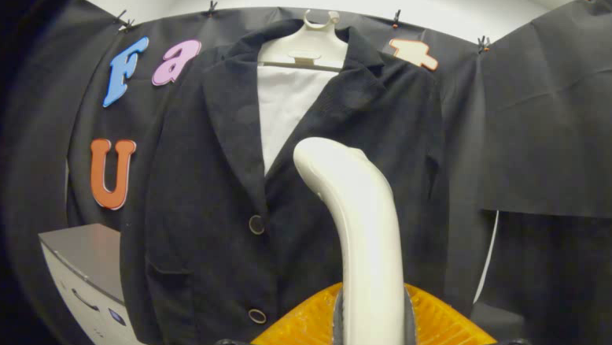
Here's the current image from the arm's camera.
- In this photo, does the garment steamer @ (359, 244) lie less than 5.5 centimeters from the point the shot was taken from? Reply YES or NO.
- NO
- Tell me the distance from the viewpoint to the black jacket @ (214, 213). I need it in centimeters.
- ~27.2 centimeters
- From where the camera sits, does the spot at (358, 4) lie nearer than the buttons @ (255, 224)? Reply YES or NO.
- NO
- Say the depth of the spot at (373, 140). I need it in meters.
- ~0.282 meters
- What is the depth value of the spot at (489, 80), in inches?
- ~26.6 inches
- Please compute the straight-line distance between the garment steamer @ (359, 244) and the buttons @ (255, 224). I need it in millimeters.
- ~174 millimeters
